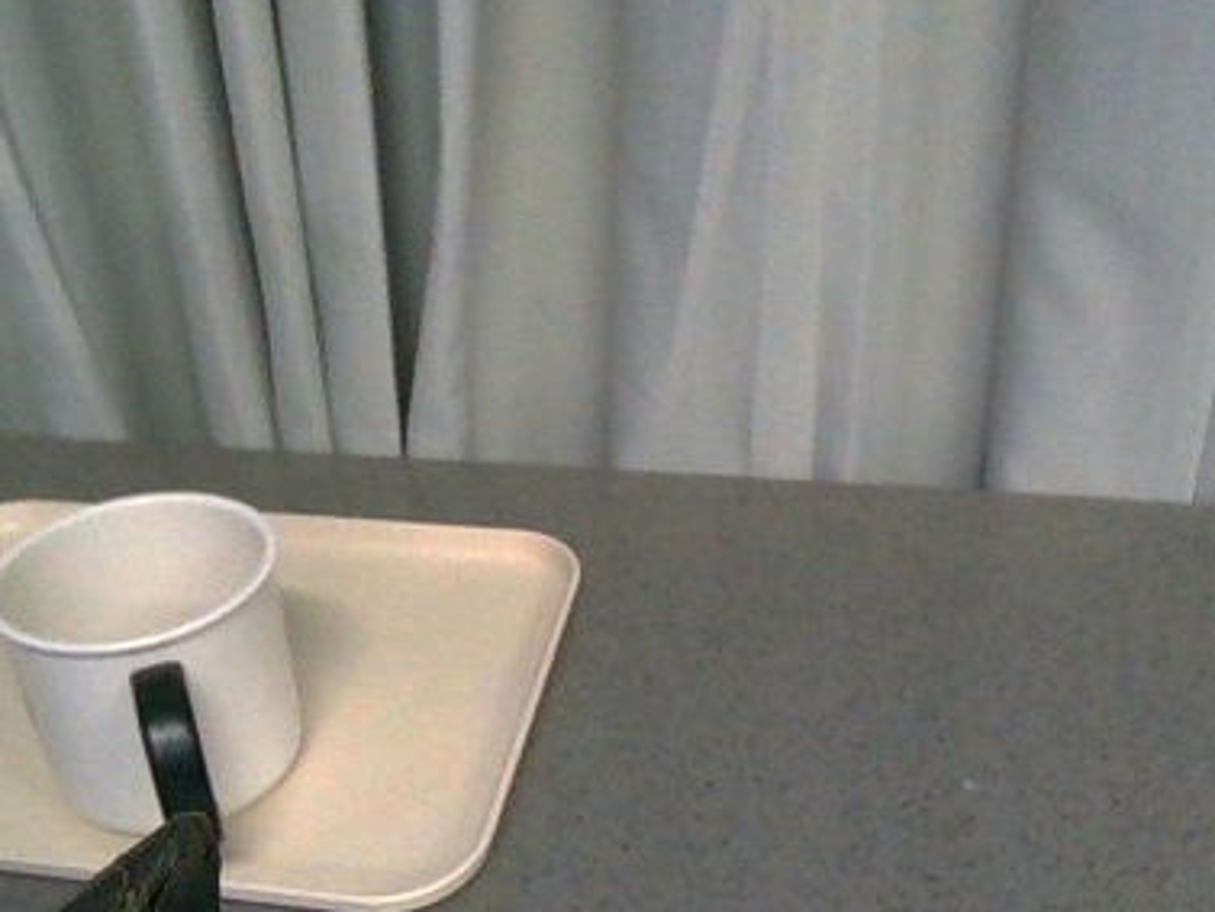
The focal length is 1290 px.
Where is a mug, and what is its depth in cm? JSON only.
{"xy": [153, 646], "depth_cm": 39.1}
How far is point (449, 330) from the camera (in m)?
0.643
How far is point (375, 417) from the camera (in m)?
0.680
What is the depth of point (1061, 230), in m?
0.557
